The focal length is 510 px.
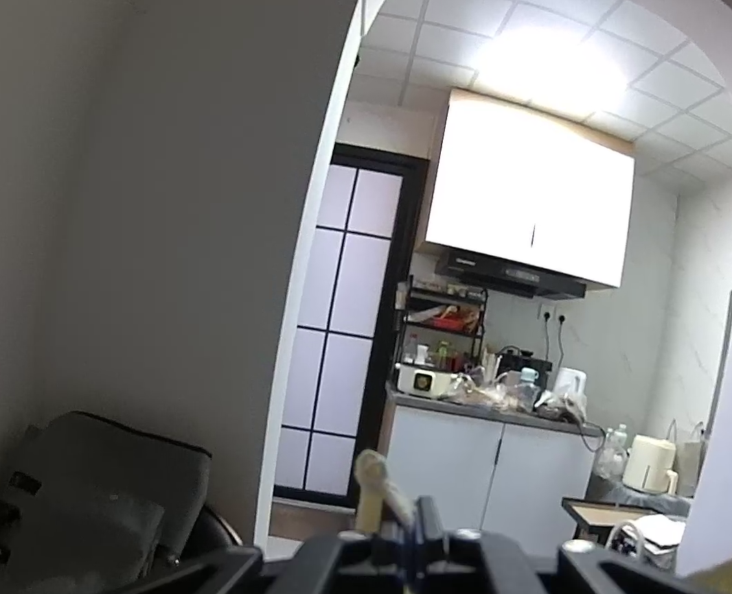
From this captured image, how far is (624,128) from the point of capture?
217.0cm

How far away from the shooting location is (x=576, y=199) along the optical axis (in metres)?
2.246

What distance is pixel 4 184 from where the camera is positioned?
0.647 m

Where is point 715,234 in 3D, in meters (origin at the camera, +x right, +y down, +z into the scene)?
(1.852, -0.428, 2.265)

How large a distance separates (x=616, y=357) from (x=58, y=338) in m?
2.644

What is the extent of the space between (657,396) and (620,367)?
287 millimetres

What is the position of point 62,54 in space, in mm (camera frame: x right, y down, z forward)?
(-530, -453, 704)

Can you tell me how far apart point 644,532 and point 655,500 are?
0.829 m

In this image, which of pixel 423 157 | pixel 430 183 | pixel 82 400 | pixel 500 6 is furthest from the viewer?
pixel 423 157

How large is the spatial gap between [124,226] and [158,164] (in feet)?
0.420

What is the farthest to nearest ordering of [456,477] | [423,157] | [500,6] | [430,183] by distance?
[423,157] → [430,183] → [456,477] → [500,6]

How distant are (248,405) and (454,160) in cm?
171.8

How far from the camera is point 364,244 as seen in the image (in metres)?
2.651

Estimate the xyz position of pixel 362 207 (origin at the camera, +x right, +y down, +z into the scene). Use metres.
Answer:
(-0.023, -0.475, 2.659)

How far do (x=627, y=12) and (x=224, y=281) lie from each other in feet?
5.039

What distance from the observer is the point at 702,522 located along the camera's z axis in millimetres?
1055

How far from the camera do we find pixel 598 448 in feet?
6.788

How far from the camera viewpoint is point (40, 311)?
31.93 inches

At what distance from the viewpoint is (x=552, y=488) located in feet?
6.783

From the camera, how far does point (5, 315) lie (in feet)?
2.307

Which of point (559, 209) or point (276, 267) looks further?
point (559, 209)

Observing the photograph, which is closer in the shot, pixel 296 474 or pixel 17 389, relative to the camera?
pixel 17 389

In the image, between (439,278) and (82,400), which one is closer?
(82,400)
